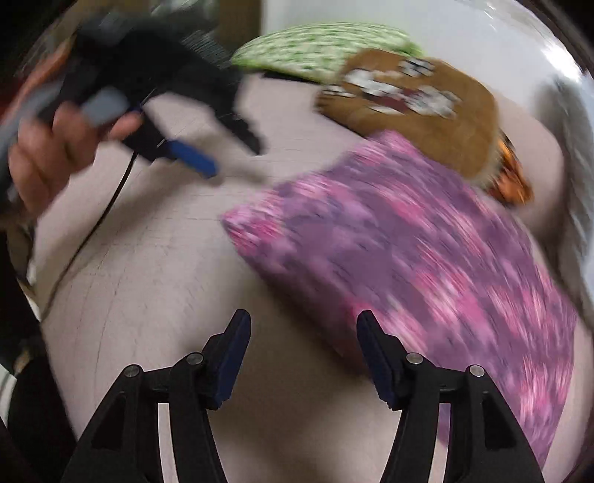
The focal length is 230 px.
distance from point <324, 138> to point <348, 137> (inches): 1.6
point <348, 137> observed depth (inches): 11.3
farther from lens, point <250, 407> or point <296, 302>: point <296, 302>
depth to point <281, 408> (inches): 4.1
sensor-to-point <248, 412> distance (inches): 3.9
